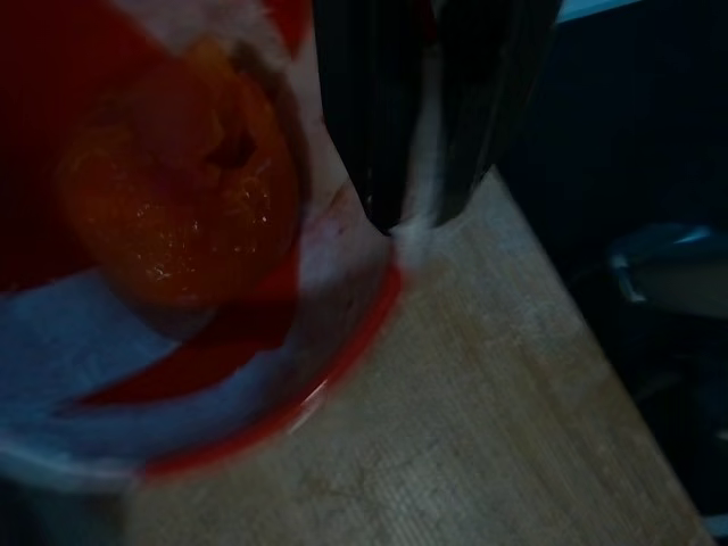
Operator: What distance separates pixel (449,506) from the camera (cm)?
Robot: 16.2 centimetres.
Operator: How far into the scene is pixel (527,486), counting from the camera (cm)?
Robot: 16.2 centimetres.
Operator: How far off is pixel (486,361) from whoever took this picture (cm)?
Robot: 16.4 centimetres.
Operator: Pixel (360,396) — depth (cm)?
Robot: 16.3 centimetres.
